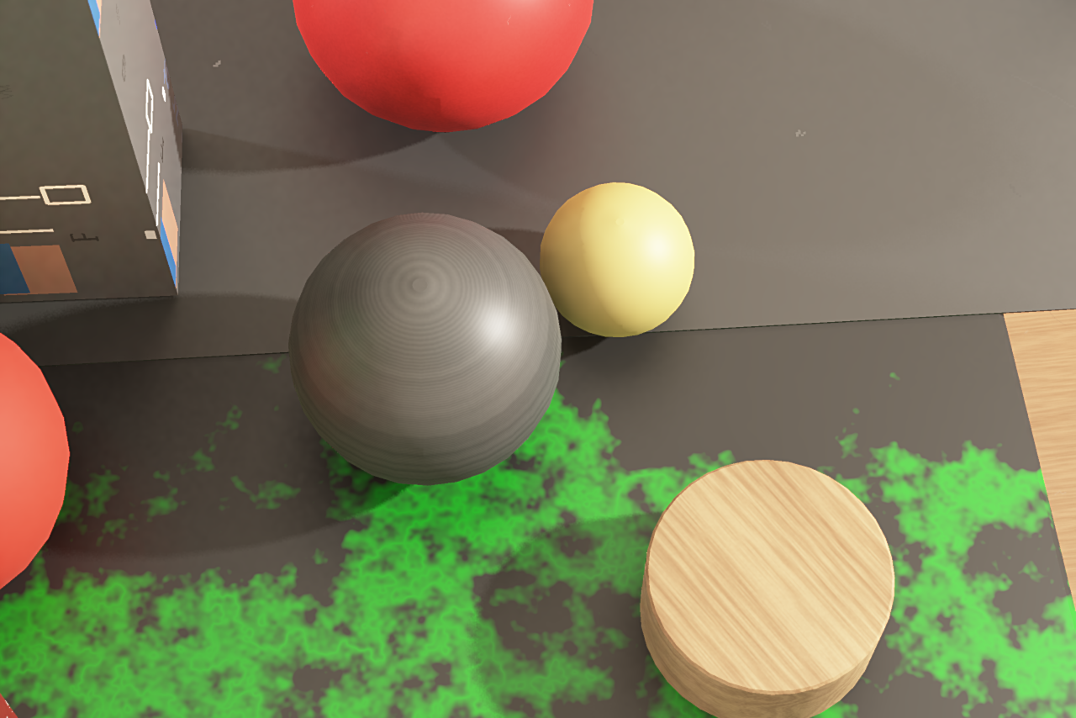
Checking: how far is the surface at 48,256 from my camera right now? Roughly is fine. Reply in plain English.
The camera's distance to the surface at 48,256 comes out to 55 centimetres.
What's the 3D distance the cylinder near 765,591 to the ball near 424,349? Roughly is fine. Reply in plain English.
The direct distance between the cylinder near 765,591 and the ball near 424,349 works out to 10 centimetres.
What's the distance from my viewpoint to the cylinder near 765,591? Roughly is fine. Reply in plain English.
The camera's distance to the cylinder near 765,591 comes out to 51 centimetres.
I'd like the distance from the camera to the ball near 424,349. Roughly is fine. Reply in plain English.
The distance from the camera to the ball near 424,349 is 50 centimetres.
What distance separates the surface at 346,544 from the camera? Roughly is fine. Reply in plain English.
Along the camera's viewing axis, the surface at 346,544 is 54 centimetres out.
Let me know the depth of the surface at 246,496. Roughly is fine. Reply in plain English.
In camera coordinates, the surface at 246,496 has a depth of 55 centimetres.
